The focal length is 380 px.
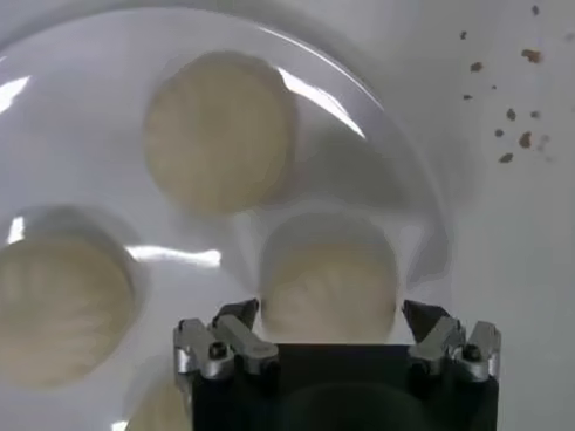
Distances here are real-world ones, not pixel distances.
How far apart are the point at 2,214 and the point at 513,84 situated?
31.4cm

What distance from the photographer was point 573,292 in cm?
24.9

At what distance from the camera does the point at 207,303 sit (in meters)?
0.252

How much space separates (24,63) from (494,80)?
26.8 centimetres

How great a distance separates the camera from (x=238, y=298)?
0.254 metres

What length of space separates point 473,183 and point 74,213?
9.53 inches

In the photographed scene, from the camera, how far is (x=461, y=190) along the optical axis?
0.239 m

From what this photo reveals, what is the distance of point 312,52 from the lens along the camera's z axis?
0.689ft

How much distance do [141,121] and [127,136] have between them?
0.46 inches

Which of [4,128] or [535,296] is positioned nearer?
[4,128]

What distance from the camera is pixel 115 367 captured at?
0.237 m

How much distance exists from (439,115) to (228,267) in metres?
0.162

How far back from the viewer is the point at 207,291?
246 mm

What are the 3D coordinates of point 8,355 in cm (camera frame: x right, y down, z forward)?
(-14.8, 7.5, 21.4)

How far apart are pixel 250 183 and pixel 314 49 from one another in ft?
0.268

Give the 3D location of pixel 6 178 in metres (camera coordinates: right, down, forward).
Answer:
(-0.154, -0.020, 0.220)

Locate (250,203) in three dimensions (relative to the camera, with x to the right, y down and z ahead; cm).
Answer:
(-2.1, -0.7, 22.1)

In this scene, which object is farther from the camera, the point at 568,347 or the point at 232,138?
the point at 568,347

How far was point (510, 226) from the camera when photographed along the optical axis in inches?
9.54

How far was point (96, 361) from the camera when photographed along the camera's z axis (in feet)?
0.721
